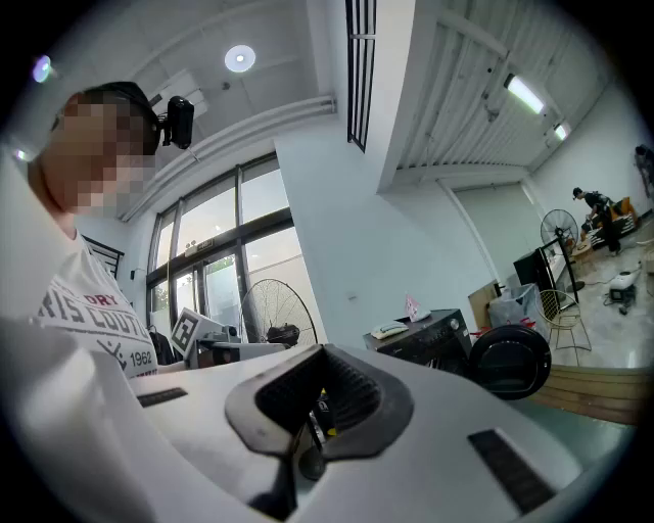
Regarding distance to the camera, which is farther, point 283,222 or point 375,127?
point 283,222

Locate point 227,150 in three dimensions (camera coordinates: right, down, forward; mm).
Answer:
(-1978, -2319, 2344)

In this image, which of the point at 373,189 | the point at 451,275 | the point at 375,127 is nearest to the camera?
the point at 375,127

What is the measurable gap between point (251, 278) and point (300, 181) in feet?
5.016

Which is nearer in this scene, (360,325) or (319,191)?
(360,325)

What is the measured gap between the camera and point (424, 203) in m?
1.841

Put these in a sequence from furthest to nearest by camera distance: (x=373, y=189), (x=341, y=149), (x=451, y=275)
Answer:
1. (x=341, y=149)
2. (x=373, y=189)
3. (x=451, y=275)

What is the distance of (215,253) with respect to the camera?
211.2 centimetres

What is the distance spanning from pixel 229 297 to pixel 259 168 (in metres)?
2.519

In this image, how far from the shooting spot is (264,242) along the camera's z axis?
2163 mm

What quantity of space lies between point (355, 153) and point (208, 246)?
9.072 feet

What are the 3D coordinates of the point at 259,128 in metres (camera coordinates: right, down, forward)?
(-1.310, -2.693, 2.266)

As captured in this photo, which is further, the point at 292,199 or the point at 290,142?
the point at 290,142

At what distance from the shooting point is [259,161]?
2.687 meters

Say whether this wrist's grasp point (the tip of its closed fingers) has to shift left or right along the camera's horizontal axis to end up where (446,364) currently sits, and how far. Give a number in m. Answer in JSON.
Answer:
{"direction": "right", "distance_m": 0.746}

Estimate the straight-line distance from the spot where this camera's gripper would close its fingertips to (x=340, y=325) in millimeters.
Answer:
1492

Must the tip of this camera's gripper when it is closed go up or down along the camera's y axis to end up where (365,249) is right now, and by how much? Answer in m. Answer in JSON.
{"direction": "up", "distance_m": 0.242}

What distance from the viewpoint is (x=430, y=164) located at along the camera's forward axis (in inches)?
75.91

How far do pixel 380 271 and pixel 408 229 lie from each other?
2.179 feet

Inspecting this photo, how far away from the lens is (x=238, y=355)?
0.172m

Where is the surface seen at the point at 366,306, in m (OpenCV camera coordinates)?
(0.405, 0.411, 1.526)

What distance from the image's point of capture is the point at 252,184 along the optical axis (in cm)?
251.1

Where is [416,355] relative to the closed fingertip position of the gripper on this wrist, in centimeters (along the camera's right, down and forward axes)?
(49.6, 43.4, 60.0)

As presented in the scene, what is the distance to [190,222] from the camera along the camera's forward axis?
7.789ft

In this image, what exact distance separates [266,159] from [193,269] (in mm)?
2507

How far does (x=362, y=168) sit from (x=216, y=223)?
8.370 feet

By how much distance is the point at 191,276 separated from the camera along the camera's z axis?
205.4 centimetres
